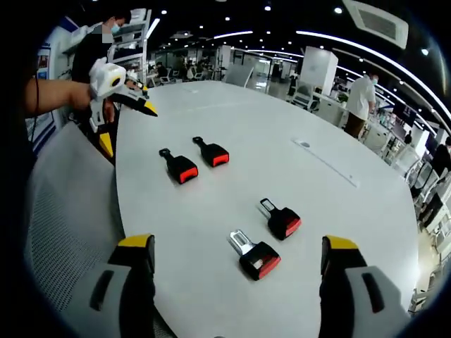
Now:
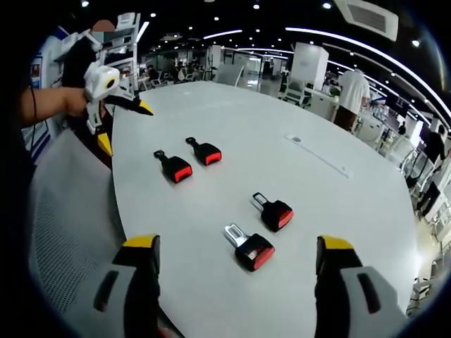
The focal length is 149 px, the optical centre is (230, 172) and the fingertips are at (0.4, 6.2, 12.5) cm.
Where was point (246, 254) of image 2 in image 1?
[251, 263]
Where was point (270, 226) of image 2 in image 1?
[277, 234]
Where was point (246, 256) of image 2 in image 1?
[251, 265]
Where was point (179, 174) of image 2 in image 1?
[184, 175]
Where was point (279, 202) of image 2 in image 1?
[287, 209]
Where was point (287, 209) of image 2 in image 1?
[295, 217]
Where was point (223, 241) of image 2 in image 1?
[228, 248]
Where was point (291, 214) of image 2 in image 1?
[299, 222]
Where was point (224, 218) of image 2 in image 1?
[229, 224]
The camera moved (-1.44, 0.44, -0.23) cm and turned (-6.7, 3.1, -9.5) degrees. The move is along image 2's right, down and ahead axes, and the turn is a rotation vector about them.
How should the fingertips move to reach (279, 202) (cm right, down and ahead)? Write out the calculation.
Same point in image 1: (287, 209)
Lens distortion: small
With the camera's turn undone = (287, 209) rotated by (6.7, -3.1, 9.5) degrees = (272, 198)
Shift in x = 272 − 279 = -7 px, too small to triangulate
Estimated depth ≈ 27.0 cm
Right of the camera ≈ 9.3 cm
Down from the camera ≈ 5.8 cm
Offset = (right, down, depth) − fingertips = (9.3, 5.8, 27.0) − (0.4, 6.2, 12.5) = (8.9, -0.4, 14.5) cm
Between the fingers? no
